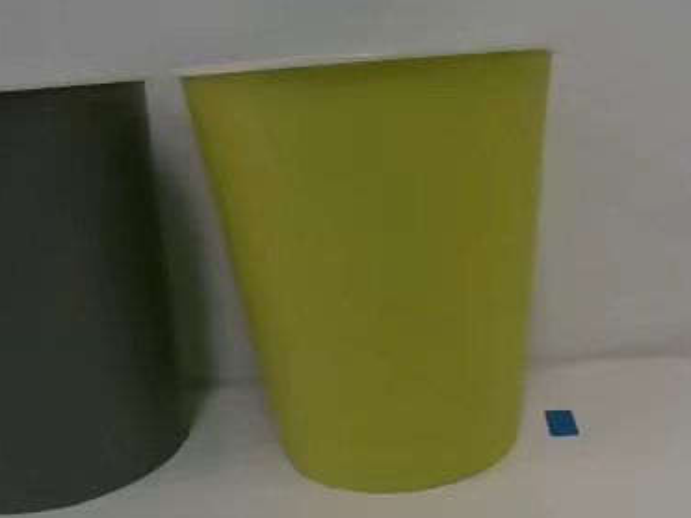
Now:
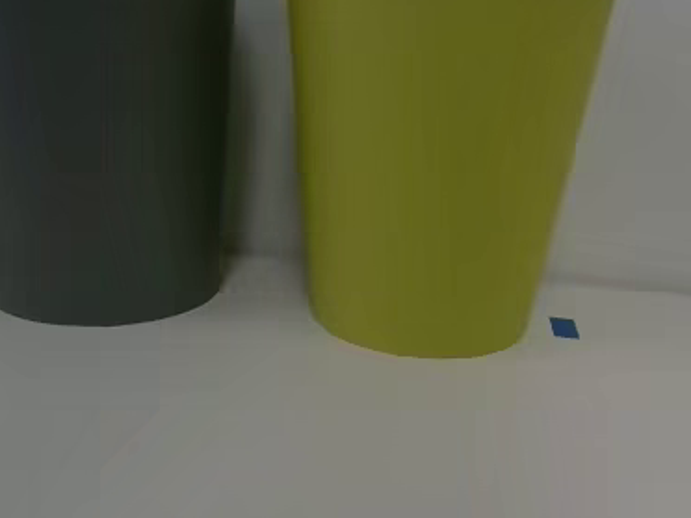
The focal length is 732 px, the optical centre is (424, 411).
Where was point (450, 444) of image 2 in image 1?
out of view
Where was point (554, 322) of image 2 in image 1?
[550, 416]
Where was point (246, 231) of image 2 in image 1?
[214, 360]
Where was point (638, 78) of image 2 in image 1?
[600, 142]
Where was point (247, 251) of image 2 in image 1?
[220, 380]
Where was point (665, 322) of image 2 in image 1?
[673, 395]
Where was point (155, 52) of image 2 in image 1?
[65, 221]
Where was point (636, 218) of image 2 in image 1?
[624, 283]
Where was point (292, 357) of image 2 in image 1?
[262, 513]
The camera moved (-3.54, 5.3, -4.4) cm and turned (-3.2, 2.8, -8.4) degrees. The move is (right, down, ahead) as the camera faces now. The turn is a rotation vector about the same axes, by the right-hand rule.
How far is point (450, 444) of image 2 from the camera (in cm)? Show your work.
Same point in image 1: out of view, so can't triangulate
Depth: about 38.0 cm
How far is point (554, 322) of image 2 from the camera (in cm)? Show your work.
Same point in image 1: (550, 416)
Lens distortion: small
Corrected for the turn = (550, 416) rotated by (3.2, -2.8, 8.4) degrees = (515, 391)
Parallax in y = 391 - 322 = 69 px
Pixels from centre = 391 - 411 = -20 px
Depth = (focal length * move down - pixels from centre * move ahead) / parallax = (732 * 5.3 - (-20) * (-4.4)) / 69 = (3879.6 - 88) / 69 = 3791.6 / 69 = 55.0 cm
